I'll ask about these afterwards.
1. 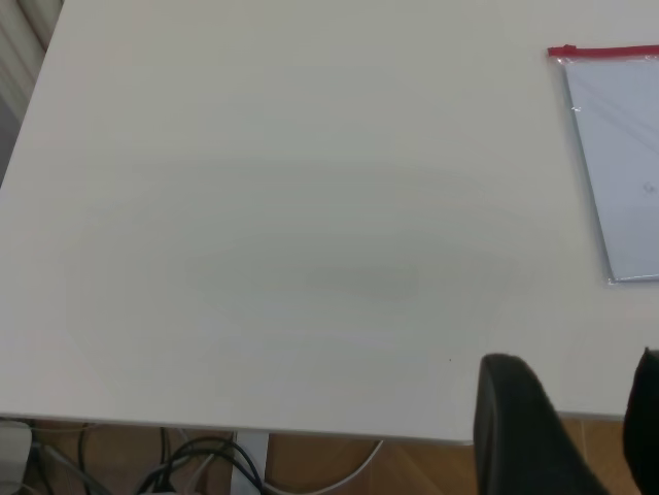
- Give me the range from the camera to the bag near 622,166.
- 53 cm
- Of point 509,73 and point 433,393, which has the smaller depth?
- Point 433,393
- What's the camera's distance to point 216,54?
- 60 cm
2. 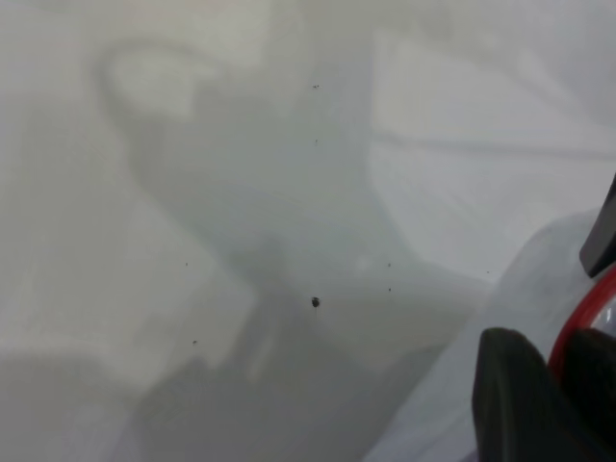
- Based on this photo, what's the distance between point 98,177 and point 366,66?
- 17 cm
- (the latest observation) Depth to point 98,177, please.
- 26 cm
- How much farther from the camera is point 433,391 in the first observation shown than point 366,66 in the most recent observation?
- 11 cm
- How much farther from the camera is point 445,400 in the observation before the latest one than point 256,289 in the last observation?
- 18 cm
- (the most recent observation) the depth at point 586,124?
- 42 cm
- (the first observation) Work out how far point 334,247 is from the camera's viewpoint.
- 51 cm
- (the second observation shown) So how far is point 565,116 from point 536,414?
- 36 cm
